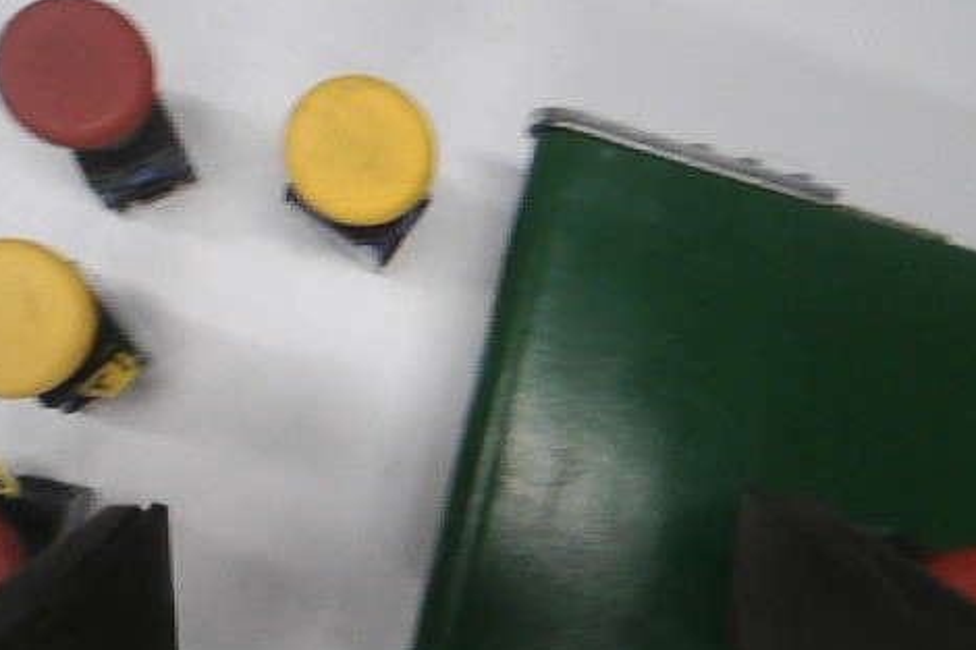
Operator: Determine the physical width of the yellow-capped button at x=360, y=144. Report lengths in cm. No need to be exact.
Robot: 4 centimeters.
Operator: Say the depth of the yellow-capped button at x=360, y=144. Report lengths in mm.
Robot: 252 millimeters.
